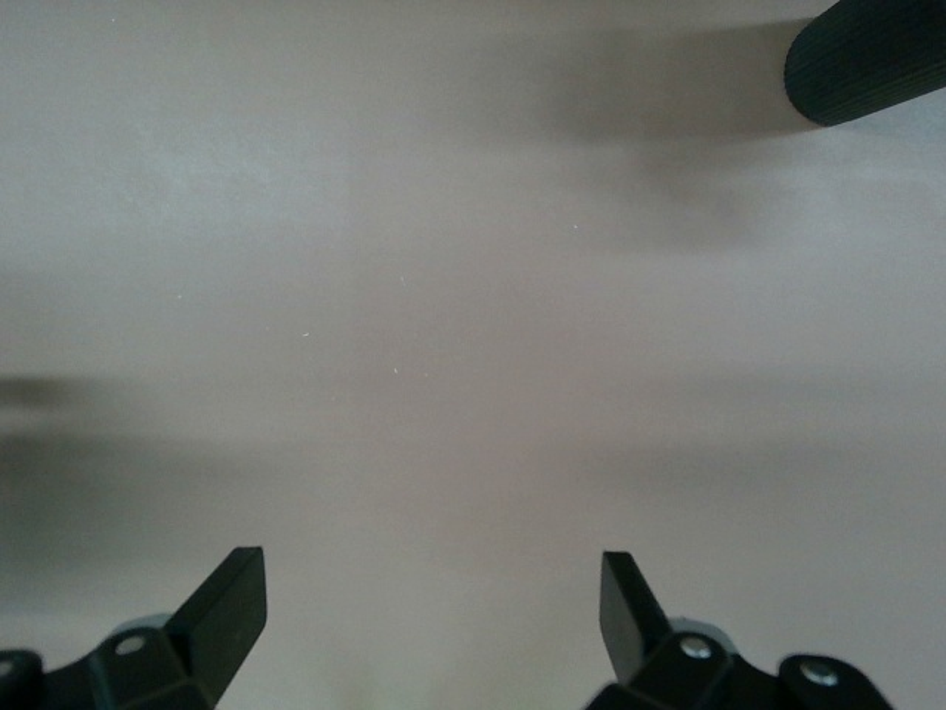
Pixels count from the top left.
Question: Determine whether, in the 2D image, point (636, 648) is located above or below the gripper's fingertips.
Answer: Below.

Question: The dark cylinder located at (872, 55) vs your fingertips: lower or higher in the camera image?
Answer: Higher.

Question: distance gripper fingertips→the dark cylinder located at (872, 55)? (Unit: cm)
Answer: About 44.8 cm.

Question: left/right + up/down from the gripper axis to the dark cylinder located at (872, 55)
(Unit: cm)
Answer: Right: 28.4 cm and up: 23.9 cm.

